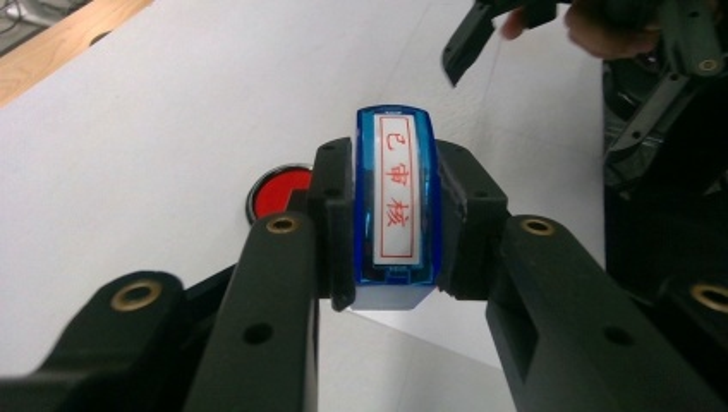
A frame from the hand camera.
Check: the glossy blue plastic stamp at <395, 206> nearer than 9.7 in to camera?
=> Yes
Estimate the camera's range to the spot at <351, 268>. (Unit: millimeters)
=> 94
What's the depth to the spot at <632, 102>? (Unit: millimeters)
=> 703
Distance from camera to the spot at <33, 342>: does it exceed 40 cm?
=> No
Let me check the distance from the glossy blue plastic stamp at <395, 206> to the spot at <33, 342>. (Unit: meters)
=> 0.243
